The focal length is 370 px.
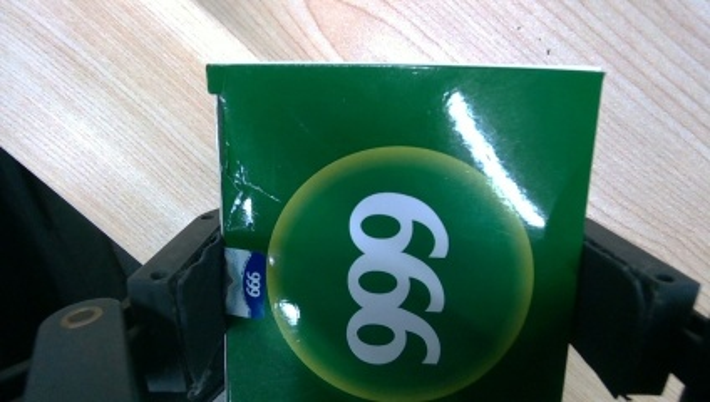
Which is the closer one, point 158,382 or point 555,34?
point 158,382

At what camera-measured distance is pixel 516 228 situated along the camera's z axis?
71mm

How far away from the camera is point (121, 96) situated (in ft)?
0.499

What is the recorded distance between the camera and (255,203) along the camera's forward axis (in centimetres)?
7.5

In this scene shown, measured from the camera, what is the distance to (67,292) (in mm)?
242

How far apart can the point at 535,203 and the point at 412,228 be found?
0.024m

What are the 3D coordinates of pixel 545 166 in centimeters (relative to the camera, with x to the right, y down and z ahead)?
(3.6, -0.6, 6.9)

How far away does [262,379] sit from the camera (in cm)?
8.0

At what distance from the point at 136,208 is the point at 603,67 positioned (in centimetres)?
19.9

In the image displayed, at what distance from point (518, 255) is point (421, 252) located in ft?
0.063

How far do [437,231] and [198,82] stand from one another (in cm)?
12.4

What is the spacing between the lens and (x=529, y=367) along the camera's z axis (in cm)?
7.6

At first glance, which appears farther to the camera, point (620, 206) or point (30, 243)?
point (30, 243)

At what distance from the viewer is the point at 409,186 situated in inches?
2.81

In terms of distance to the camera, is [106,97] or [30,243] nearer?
[106,97]

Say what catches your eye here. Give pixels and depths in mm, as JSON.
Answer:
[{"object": "green carton", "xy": [409, 252], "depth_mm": 73}]

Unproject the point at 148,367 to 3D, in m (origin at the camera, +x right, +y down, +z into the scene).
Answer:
(-0.038, 0.031, 0.066)

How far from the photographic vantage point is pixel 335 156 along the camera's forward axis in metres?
0.072
